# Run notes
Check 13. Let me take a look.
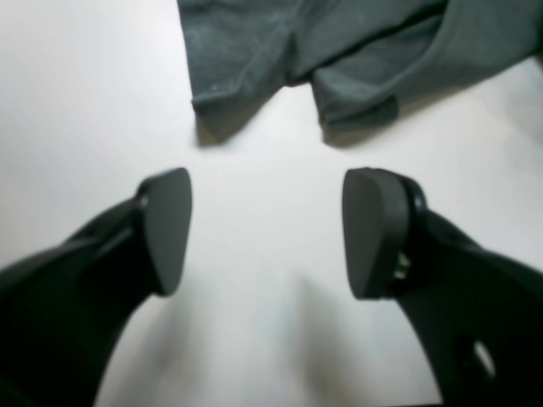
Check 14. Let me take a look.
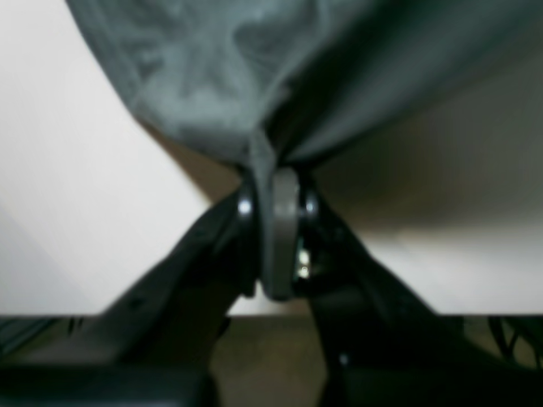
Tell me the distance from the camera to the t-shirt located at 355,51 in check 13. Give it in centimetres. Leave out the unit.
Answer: 17.9
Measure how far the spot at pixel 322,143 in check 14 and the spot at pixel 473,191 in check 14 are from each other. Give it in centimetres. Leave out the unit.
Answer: 7.9
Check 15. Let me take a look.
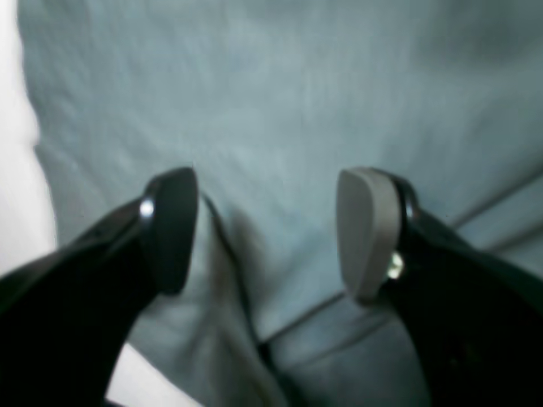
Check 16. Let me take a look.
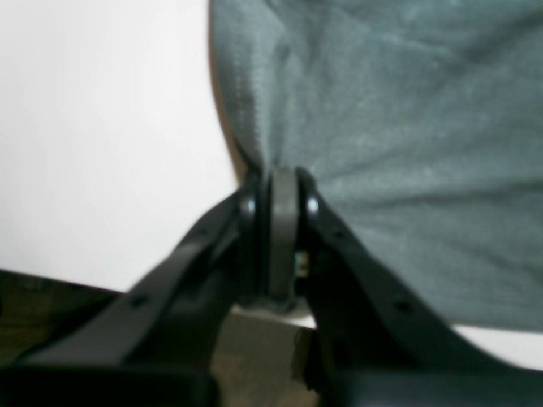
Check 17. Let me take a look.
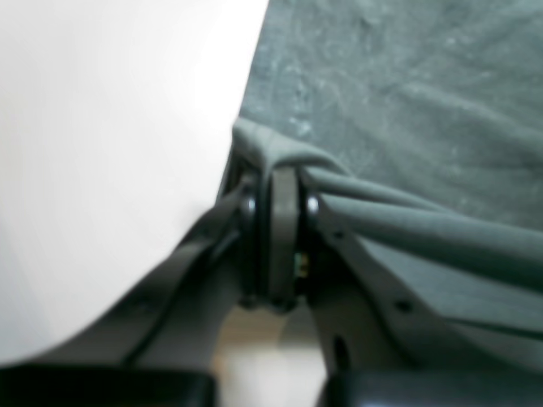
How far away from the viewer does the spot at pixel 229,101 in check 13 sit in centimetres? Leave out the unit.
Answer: 15.6
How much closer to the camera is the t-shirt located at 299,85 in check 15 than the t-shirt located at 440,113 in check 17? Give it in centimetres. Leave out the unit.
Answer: 5.4
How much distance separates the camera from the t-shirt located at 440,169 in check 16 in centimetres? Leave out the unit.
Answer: 13.7
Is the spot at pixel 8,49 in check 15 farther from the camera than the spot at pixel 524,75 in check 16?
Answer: Yes
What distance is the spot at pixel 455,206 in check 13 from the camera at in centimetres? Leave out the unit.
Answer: 19.4
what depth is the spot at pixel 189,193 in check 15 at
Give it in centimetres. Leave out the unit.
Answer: 9.9
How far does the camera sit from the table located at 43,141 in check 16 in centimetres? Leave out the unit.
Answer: 11.4
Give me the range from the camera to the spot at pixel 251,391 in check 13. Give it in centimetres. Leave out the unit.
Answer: 16.9
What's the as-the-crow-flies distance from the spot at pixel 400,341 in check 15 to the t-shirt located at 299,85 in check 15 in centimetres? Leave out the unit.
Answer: 11.2
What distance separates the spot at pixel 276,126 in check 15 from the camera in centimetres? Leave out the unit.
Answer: 13.8
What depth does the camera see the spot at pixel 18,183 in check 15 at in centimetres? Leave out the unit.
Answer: 24.9
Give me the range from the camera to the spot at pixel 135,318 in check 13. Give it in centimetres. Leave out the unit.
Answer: 16.5
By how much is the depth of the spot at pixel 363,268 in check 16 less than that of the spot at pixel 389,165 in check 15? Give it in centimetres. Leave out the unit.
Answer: 4.4
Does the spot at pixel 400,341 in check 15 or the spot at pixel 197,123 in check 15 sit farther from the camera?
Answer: spot at pixel 197,123 in check 15
